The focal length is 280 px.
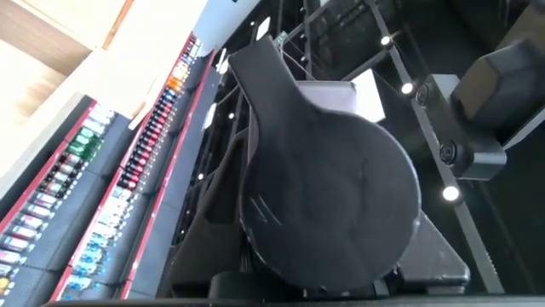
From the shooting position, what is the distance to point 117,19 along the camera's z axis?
0.715 metres

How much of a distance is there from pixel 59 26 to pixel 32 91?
0.622ft

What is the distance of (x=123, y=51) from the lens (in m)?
0.839

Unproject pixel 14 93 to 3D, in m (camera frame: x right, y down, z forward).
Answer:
(-0.656, -0.152, 0.705)

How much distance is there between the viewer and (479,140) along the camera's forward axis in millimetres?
185

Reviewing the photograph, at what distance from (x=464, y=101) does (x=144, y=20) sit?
82.2 cm

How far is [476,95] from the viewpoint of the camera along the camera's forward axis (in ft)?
0.622

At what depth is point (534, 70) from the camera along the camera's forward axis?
17.3 centimetres

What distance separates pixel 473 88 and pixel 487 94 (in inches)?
0.52

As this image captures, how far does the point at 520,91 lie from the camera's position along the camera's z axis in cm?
17.5

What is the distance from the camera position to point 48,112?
0.576 meters

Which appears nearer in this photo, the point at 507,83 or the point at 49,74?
the point at 507,83

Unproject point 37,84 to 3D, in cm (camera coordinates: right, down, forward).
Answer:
(-64.0, -18.6, 75.2)

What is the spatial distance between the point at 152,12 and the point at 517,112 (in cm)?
83.0

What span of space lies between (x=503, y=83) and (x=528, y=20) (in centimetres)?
5.4

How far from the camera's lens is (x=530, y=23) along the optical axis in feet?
0.598

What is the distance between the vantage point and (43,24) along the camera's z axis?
720 mm

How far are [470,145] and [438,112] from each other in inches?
1.76

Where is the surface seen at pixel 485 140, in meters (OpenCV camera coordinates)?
(0.149, -0.008, 0.185)

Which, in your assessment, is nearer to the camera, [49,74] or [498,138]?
[498,138]
